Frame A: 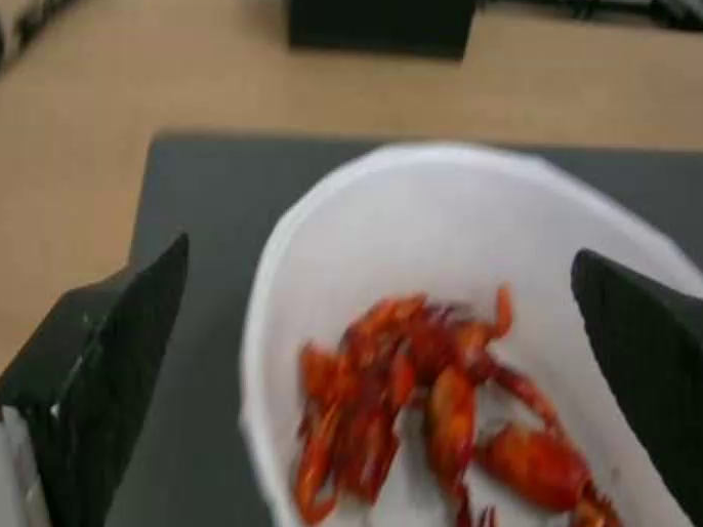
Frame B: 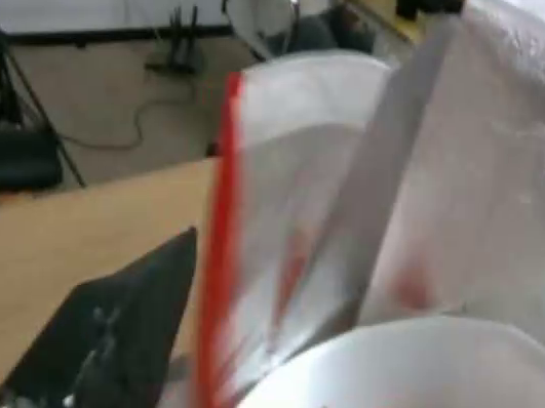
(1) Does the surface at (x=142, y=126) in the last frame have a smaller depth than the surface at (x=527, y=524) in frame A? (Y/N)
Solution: N
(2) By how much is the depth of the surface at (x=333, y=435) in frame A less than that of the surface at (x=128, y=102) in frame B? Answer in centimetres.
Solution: 231.7
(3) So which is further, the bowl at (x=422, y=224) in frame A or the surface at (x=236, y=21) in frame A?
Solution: surface at (x=236, y=21) in frame A
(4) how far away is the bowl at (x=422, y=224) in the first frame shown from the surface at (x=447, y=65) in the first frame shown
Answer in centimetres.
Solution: 33.0
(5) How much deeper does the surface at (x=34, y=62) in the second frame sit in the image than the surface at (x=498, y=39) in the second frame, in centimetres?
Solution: 237.8
